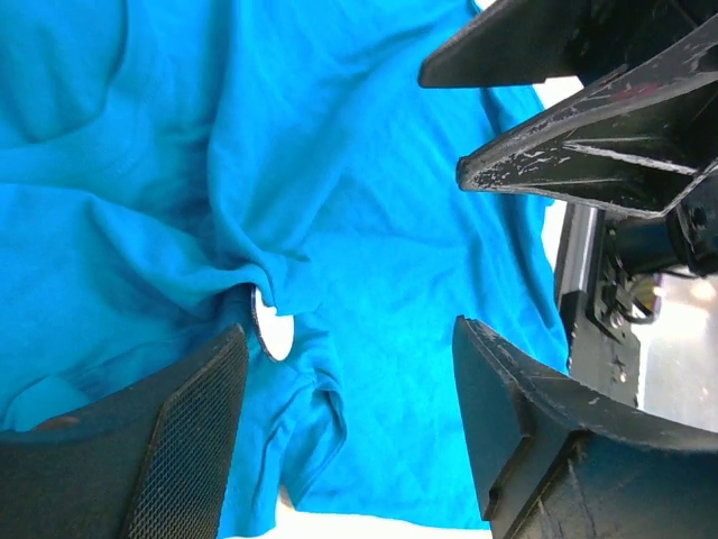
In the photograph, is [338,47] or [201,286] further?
[338,47]

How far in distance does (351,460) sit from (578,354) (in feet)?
0.844

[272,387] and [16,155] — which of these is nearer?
[16,155]

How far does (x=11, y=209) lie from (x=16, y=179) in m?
0.014

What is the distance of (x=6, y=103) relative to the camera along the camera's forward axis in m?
0.197

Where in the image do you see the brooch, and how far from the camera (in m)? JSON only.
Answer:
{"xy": [273, 332], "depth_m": 0.208}

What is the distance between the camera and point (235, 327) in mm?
138

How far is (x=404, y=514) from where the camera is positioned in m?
0.280

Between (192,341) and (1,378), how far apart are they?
0.072 m

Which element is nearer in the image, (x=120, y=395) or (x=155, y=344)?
(x=120, y=395)

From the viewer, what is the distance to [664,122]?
6.55 inches

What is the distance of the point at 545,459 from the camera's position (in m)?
0.080

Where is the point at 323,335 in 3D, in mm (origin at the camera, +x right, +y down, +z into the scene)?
(-18, 34, 251)

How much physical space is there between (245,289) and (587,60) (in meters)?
0.180

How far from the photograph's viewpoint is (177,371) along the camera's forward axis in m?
0.102

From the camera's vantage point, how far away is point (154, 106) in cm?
23.4

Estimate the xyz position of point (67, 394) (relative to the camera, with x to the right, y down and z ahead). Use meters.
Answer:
(-0.109, 0.047, 0.180)

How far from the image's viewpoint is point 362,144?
0.321m
